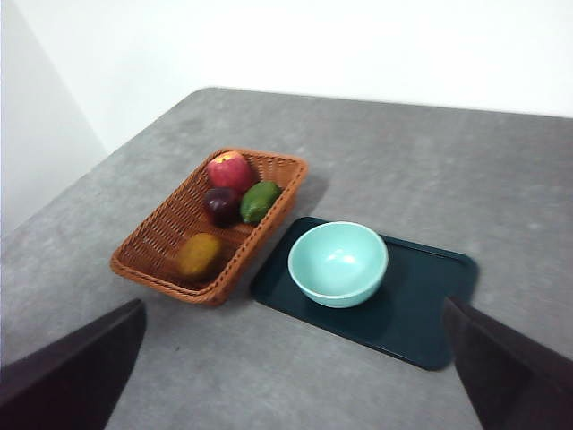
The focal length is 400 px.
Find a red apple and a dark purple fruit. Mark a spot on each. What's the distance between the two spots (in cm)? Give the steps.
Red apple: pixel (229, 170), depth ≈ 64.4 cm
Dark purple fruit: pixel (221, 202), depth ≈ 60.6 cm
Difference across the image ≈ 5.2 cm
Depth difference = 64.4 − 60.6 = 3.8 cm
Straight-line distance = √(difference across the image² + depth difference²) = √(5.2² + 3.8²) = 6.4 cm
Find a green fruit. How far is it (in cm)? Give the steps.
Location: (263, 193)
Edges: (243, 220), (271, 181)
Size in the image = √((271 − 243)² + (220 − 181)²) = 48 px
Actual size ≈ 7.3 cm
Depth = focal length × actual size / size in the image = 400 × 7.3 / 48 = 60.8 cm
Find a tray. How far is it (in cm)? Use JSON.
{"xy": [144, 259], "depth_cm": 60.0}
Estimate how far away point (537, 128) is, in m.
0.687
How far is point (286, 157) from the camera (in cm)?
65.2
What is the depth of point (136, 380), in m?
0.491
